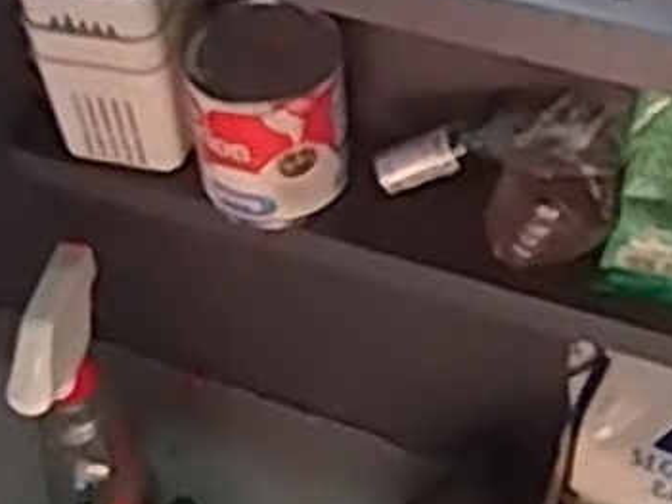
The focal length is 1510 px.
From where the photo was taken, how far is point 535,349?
40.65 inches

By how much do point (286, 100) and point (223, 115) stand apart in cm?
3.0

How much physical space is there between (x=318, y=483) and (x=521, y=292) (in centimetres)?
27.9

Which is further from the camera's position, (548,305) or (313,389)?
(313,389)

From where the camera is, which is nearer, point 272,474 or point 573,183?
point 573,183

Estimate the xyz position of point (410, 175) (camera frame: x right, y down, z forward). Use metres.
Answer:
(0.035, -0.036, 0.725)

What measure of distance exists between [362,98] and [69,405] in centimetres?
22.1

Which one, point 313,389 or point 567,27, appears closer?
point 567,27

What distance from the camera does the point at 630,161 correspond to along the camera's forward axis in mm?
673

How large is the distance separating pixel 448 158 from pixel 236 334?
352mm

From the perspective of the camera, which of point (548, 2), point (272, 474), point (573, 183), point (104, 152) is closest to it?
point (548, 2)

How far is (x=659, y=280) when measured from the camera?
0.686m

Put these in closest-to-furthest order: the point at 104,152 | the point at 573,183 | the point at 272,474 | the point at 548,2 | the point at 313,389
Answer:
the point at 548,2
the point at 573,183
the point at 104,152
the point at 272,474
the point at 313,389

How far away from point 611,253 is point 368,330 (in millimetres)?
367

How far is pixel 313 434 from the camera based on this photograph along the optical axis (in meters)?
0.963

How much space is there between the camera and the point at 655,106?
66.7 centimetres

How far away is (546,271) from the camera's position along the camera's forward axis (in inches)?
27.41

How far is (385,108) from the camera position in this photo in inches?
29.56

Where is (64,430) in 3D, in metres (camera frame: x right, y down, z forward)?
(-0.144, 0.094, 0.791)

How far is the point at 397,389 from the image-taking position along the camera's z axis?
105.7 cm

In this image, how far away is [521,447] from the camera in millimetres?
866

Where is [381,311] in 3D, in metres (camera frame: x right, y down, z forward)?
(0.031, 0.041, 1.029)

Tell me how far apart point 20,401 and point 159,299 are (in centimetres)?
27.8
